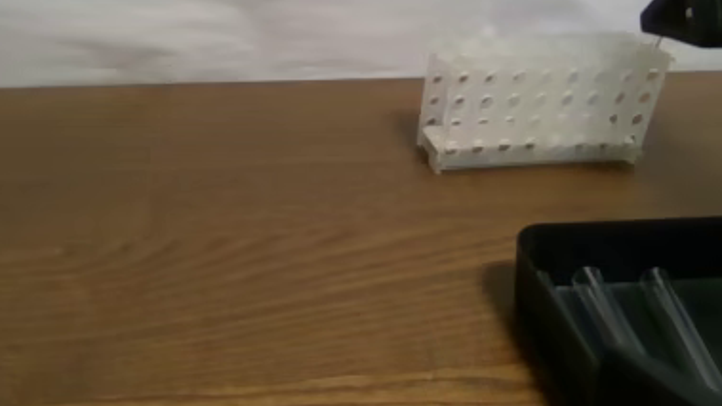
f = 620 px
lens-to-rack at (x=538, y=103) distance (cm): 49.3
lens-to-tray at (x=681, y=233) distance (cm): 39.5
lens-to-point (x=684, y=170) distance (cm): 54.0
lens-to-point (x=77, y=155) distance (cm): 48.0
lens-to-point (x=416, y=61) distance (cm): 65.2
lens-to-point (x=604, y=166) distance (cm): 53.5
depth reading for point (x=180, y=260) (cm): 38.6
